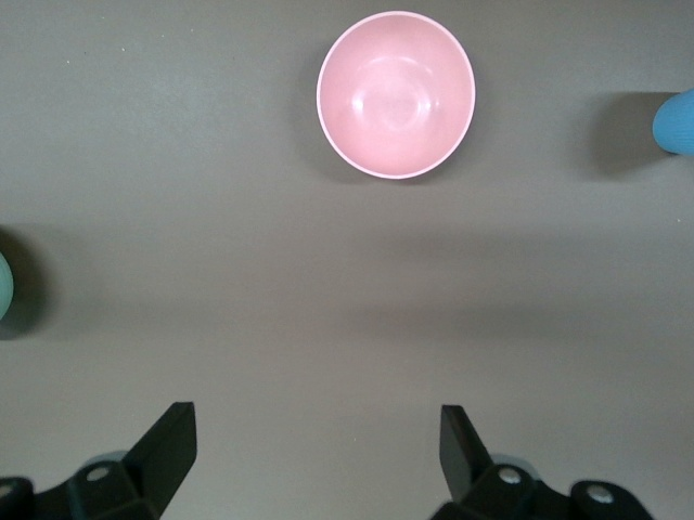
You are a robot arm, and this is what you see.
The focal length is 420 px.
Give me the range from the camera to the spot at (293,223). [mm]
It's roughly 442 millimeters from the lens.
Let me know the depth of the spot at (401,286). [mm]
The spot at (401,286) sits about 455 millimeters away.
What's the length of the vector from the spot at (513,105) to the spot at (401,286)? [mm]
About 213 millimeters.
